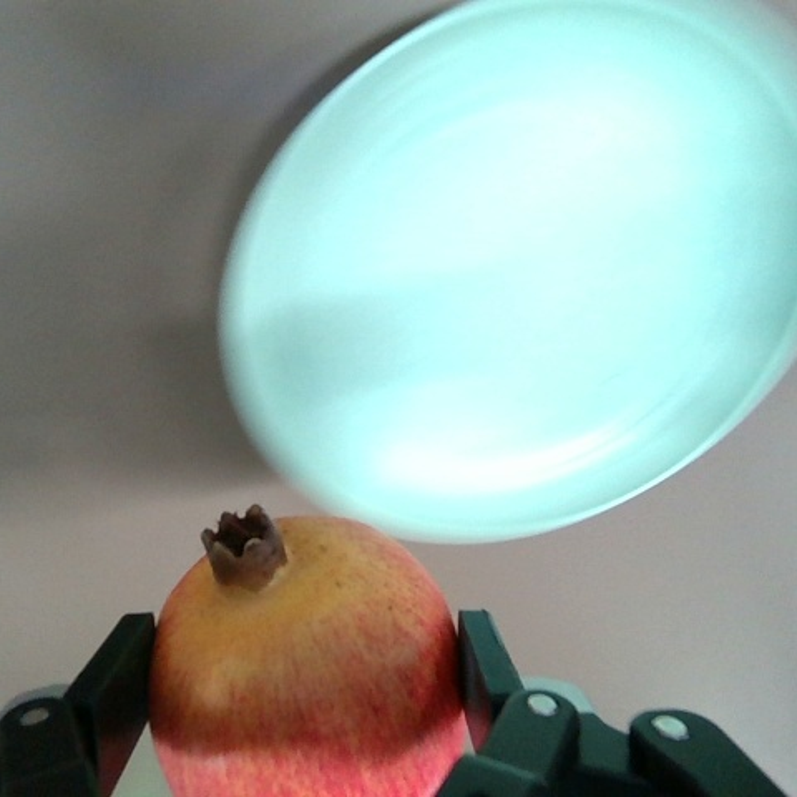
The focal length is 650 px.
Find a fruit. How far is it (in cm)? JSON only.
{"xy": [303, 668], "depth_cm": 12.2}
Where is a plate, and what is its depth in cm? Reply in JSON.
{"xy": [538, 253], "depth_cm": 24.3}
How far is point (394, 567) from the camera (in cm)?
14.5
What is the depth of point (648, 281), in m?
0.25
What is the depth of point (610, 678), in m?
0.42
